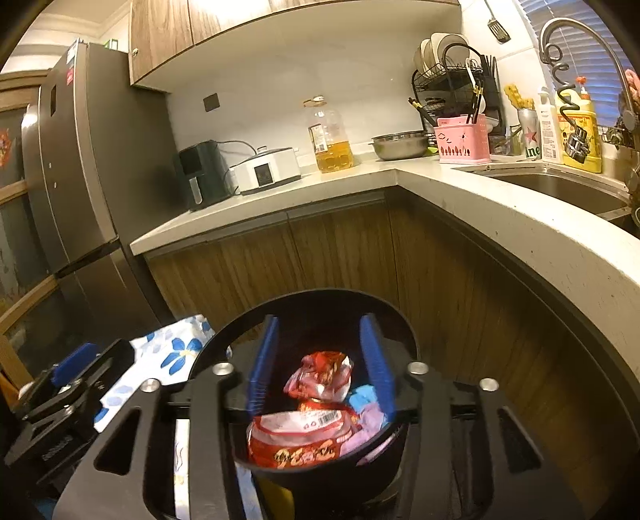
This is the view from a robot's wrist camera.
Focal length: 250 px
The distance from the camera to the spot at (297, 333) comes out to 13.1 inches.
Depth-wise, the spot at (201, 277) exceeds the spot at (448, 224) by 15.9 inches.
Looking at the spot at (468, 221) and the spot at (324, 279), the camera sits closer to the spot at (468, 221).
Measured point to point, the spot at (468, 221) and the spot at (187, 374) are 18.6 inches apart.
